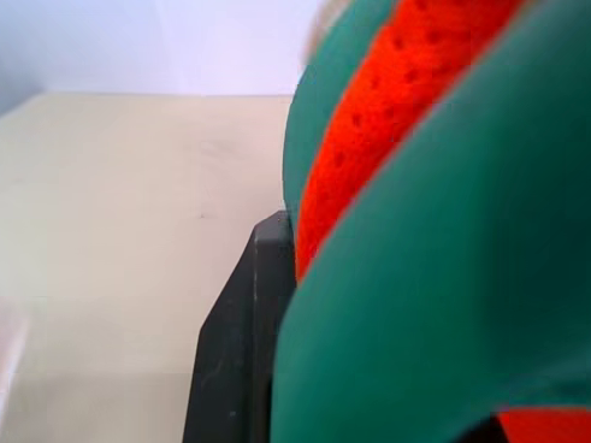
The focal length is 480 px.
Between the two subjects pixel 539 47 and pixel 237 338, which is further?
pixel 237 338

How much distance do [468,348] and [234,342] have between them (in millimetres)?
31

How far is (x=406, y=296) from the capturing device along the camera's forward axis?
5.1 centimetres

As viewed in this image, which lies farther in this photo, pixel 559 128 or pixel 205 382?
pixel 205 382

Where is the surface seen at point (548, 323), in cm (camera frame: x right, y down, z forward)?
(2.6, 1.0, 5.0)

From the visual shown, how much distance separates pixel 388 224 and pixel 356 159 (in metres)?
0.01

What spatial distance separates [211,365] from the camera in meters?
0.07

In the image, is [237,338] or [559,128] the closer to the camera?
[559,128]

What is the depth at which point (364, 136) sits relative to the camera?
6.0 centimetres

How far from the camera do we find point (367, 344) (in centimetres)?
5.4

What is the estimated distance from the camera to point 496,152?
45 mm

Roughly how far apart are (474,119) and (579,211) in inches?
0.50

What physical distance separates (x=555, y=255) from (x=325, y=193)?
0.092 ft

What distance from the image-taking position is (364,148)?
0.199 feet

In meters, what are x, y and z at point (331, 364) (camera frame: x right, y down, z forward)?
(0.004, 0.017, 0.056)

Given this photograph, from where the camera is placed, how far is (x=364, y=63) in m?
0.06

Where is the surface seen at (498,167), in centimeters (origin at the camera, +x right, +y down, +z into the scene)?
(1.9, -0.5, 4.5)

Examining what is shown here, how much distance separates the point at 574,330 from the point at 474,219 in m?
0.02

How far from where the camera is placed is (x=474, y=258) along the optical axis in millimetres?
48

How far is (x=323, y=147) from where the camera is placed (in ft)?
0.21
